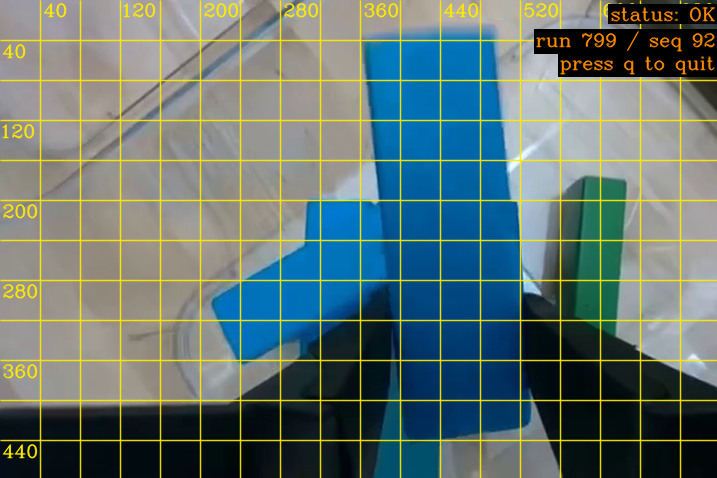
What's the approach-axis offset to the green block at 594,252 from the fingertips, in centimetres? Something like 3.8 cm.
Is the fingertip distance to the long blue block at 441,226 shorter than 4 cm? yes
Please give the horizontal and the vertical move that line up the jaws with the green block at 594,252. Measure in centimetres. Adjust 4.9 cm to the right and 0.2 cm up.
